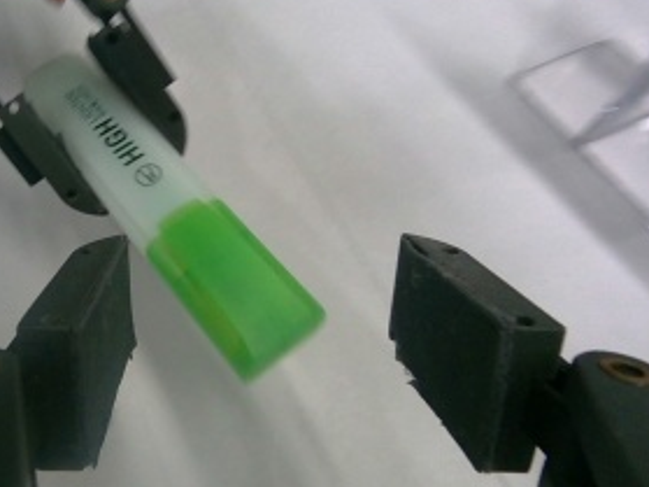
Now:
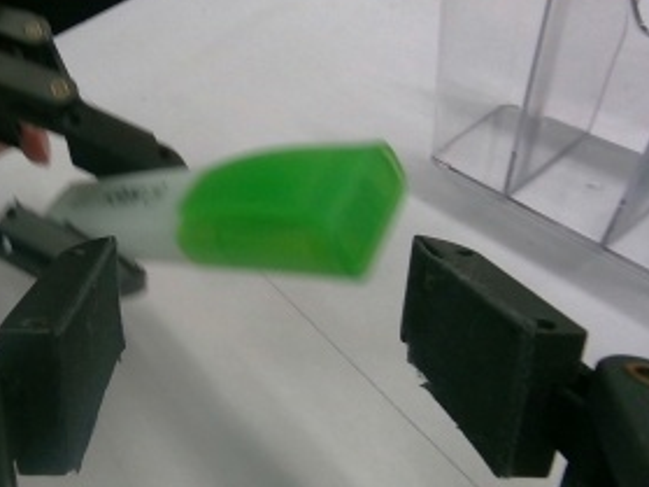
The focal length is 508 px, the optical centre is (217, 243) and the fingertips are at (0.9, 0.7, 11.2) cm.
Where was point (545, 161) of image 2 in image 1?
[634, 117]
